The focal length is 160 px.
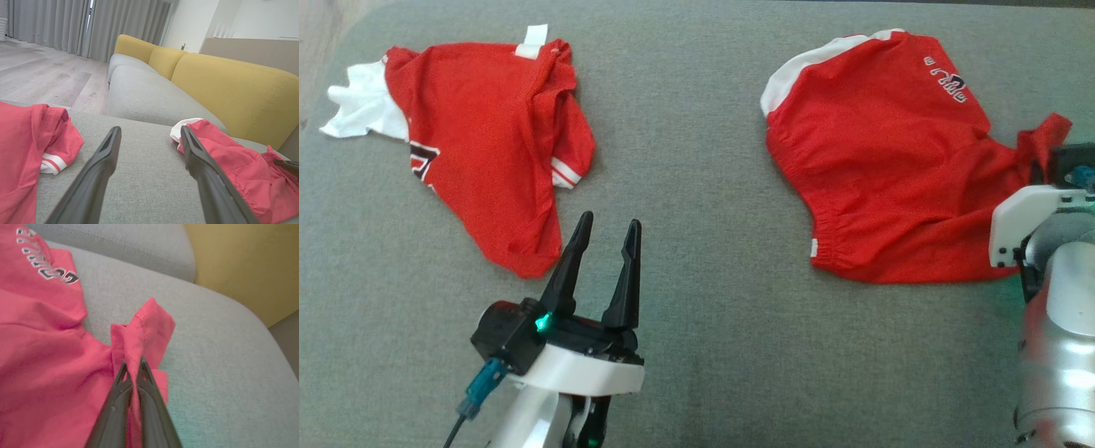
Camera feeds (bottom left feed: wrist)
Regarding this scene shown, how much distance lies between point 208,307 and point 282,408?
0.166 metres

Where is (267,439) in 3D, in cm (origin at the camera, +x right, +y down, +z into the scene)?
(12.0, 10.5, 15.8)

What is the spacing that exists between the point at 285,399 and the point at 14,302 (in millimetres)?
306

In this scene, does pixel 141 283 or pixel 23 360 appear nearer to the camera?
pixel 23 360

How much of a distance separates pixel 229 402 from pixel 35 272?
0.209 m

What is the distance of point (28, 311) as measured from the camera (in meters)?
0.083

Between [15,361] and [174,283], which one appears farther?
[174,283]

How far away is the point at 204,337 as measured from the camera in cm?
20.7

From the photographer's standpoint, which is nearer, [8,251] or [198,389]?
[8,251]

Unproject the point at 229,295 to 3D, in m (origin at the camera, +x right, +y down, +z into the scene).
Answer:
(0.210, -0.106, 0.444)

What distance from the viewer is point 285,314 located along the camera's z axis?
51.1 cm

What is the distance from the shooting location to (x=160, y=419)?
5.7 cm

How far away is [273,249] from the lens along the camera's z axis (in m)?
0.351

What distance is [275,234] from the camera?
1.097 feet

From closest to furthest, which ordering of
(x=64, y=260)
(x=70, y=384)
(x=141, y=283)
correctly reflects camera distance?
(x=70, y=384) → (x=64, y=260) → (x=141, y=283)

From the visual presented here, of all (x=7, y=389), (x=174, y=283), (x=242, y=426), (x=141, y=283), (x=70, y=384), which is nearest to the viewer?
(x=7, y=389)

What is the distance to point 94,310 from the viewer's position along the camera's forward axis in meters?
0.155

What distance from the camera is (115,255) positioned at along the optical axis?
0.352 m

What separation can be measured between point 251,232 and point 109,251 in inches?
11.97

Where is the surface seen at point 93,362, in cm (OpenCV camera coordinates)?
(-3.7, 1.8, 10.0)

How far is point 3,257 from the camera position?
10.7 cm

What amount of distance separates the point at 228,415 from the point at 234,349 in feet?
0.315
